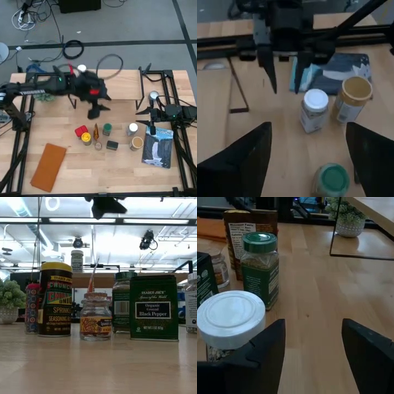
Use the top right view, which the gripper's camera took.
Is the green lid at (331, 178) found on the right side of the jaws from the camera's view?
Yes.
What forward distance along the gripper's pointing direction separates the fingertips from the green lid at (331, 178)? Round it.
4 in.
